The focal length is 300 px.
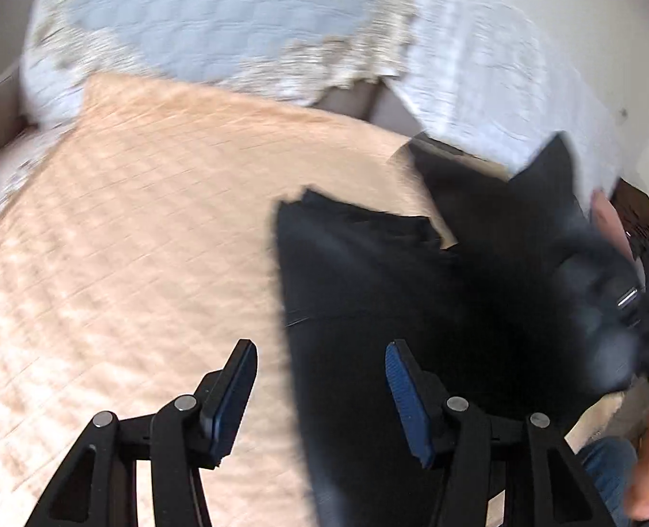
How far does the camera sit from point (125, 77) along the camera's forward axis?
0.314 metres

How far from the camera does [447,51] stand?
46.3 centimetres

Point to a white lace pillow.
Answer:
(492, 84)

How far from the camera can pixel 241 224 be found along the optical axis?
0.886 feet

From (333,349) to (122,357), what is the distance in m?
0.136

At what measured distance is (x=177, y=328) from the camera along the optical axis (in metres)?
0.176

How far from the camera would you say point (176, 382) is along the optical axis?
0.490ft

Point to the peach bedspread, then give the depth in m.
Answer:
(132, 251), 0.207 m

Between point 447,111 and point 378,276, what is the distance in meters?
0.509

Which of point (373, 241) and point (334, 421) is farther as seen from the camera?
point (373, 241)

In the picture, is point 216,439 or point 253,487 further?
point 253,487

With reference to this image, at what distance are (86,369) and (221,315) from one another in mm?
104

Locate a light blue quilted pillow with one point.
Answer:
[209, 2]

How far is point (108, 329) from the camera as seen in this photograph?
0.511 feet

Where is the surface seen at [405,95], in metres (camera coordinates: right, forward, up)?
(0.167, 0.516, 0.342)

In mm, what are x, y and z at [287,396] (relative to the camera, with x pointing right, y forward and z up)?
(-23, 170, -83)

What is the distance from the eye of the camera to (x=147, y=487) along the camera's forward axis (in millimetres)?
101

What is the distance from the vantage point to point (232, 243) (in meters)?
0.249

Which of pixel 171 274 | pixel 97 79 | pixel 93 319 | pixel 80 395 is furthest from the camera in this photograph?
pixel 97 79

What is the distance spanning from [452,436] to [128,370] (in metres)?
0.175

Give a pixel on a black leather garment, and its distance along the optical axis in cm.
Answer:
(396,304), 20.2 cm
